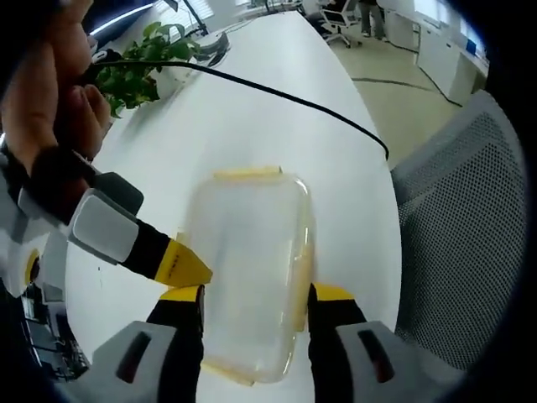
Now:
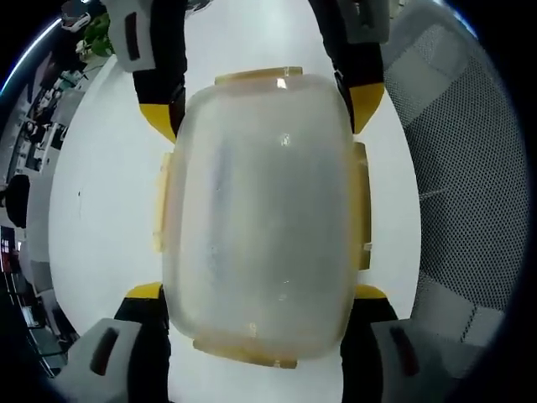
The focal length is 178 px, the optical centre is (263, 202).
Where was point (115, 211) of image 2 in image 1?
[138, 312]
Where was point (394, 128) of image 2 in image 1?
[389, 300]
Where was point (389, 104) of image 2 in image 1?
[396, 268]
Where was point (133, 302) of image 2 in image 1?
on the gripper
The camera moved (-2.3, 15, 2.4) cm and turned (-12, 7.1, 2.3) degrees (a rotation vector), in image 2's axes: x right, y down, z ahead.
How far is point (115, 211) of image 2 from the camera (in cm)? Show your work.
In image 1: (138, 312)
Lens distortion: too large to triangulate
Depth: about 19.9 cm
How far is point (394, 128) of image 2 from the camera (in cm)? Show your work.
In image 1: (389, 300)
Lens distortion: too large to triangulate
Depth: about 14.2 cm
